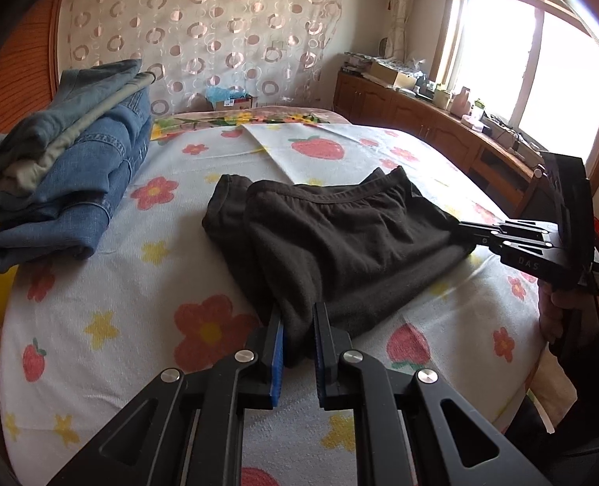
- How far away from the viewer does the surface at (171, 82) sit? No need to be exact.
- 55 inches
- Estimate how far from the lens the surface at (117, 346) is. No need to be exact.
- 4 inches
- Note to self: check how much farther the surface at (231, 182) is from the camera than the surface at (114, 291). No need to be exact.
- 3 inches
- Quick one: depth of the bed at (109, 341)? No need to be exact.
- 4 inches
